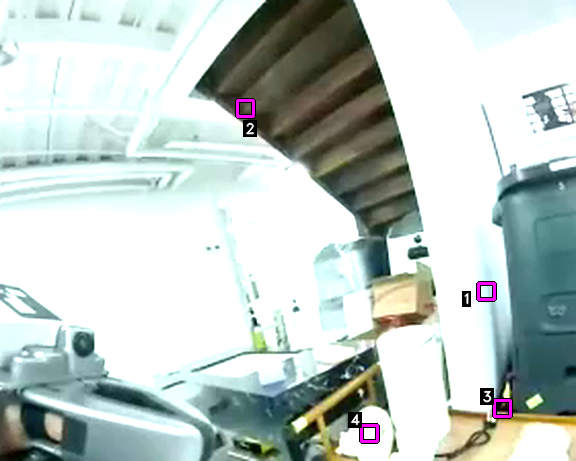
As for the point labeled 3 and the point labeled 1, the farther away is the point labeled 1.
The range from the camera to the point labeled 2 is 266.4 centimeters.
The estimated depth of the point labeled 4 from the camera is 62.2 centimeters.
